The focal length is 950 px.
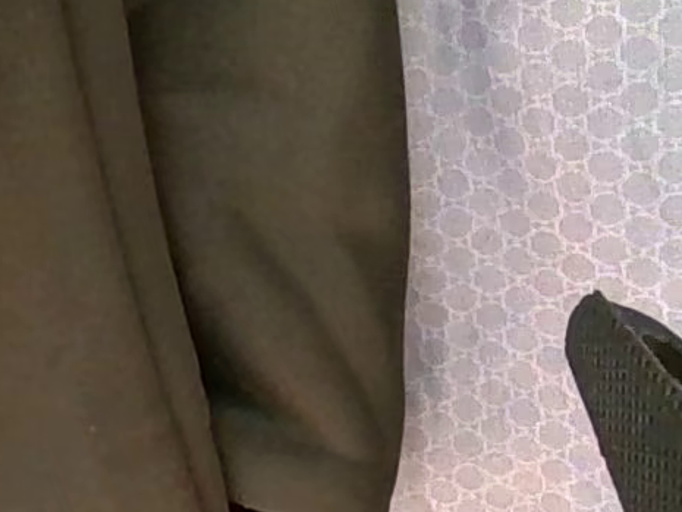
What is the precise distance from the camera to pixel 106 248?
0.178 m

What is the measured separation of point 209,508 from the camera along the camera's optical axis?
20.1 centimetres

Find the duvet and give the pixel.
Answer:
(669,78)

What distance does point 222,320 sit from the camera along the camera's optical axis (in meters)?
0.192

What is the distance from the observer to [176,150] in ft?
0.613

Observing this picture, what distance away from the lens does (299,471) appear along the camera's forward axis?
198 millimetres

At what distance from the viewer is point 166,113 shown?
186 mm

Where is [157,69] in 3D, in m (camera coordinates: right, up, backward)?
(-0.037, 0.037, -0.186)

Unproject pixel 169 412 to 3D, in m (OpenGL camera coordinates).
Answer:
(-0.035, -0.032, -0.189)

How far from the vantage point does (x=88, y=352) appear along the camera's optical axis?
0.185m

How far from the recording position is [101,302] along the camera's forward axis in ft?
0.596
